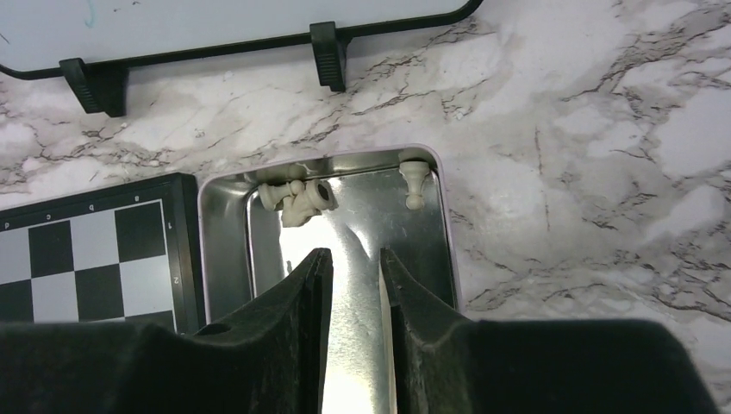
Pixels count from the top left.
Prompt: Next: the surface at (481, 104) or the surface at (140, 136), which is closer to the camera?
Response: the surface at (481, 104)

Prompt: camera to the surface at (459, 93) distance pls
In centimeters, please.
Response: 20.7 centimetres

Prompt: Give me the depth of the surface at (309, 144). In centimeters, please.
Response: 22.0 centimetres

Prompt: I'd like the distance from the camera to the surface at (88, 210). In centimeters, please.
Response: 22.6 centimetres

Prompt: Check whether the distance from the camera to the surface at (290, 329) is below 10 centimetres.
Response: yes

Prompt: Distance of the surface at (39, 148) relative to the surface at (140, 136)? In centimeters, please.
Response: 8.1 centimetres

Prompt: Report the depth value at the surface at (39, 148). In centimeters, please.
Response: 25.6 centimetres

